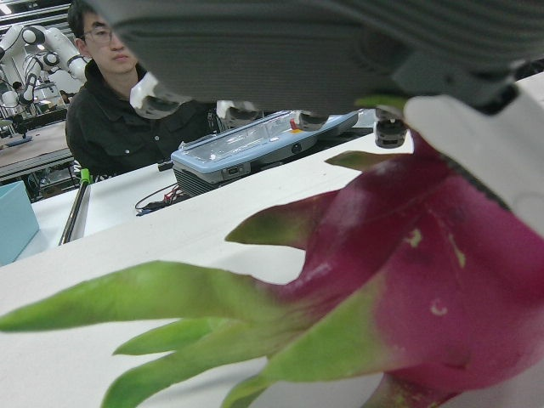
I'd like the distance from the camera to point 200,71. 8.5 centimetres
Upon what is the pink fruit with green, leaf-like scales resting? On a white tabletop.
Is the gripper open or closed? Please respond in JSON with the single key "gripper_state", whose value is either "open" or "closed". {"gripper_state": "open"}
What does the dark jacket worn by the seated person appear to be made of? The jacket appears to be made of woven fabric.
